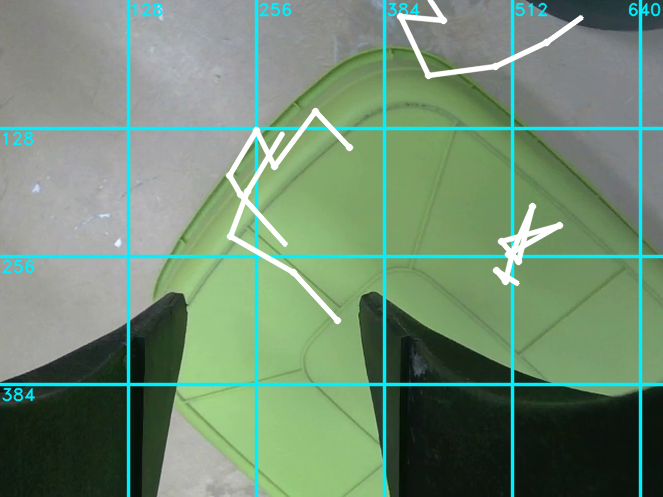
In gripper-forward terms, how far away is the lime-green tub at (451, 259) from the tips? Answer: Approximately 5.3 centimeters.
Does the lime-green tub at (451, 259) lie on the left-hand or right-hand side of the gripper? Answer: Right.
